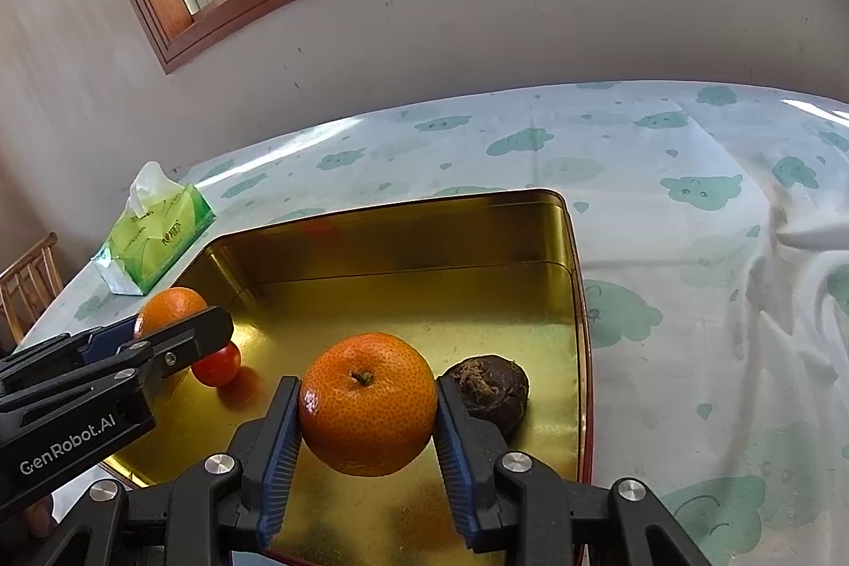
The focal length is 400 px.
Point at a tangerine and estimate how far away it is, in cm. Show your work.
Location: (370, 393)
Opposite edges: (299, 404), (435, 404)
Size in the image = 435 − 299 = 136 px
Physical size ≈ 3.6 cm
Depth = focal length × physical size ÷ size in the image = 400 × 3.6 ÷ 136 = 10.6 cm
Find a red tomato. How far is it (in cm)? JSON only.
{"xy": [219, 367], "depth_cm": 21.5}
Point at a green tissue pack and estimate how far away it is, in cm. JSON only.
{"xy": [165, 215], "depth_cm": 39.1}
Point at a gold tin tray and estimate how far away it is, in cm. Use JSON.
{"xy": [464, 276], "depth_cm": 22.5}
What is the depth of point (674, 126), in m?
0.27
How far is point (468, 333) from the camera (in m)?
0.20
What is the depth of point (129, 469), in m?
0.20
